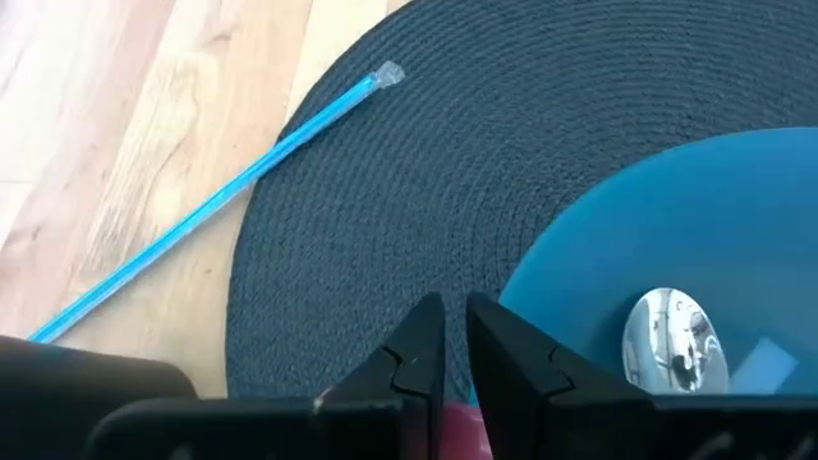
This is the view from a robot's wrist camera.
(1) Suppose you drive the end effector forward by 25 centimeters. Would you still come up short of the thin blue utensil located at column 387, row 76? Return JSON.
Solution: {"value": false}
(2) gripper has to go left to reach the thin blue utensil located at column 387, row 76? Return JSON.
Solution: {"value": true}
